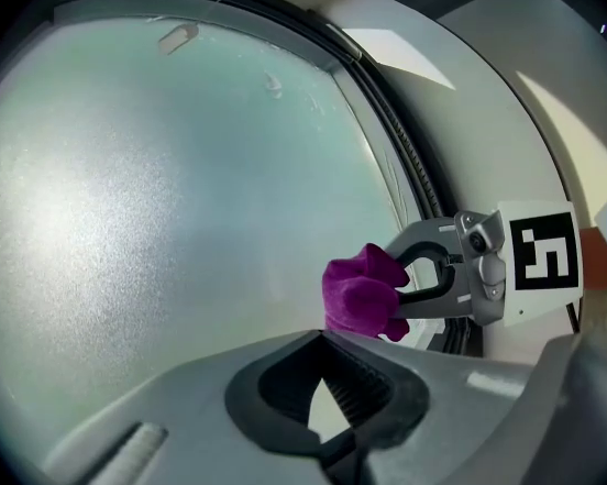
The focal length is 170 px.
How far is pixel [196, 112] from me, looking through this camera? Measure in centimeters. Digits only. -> 13.3
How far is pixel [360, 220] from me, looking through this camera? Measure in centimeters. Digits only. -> 23.7
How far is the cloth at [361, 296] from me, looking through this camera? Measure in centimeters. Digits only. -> 12.6
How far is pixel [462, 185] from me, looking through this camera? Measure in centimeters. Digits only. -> 25.6
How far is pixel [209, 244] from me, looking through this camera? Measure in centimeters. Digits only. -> 12.0
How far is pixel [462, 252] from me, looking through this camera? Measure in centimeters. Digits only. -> 11.0
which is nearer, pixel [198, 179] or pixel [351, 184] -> pixel [198, 179]
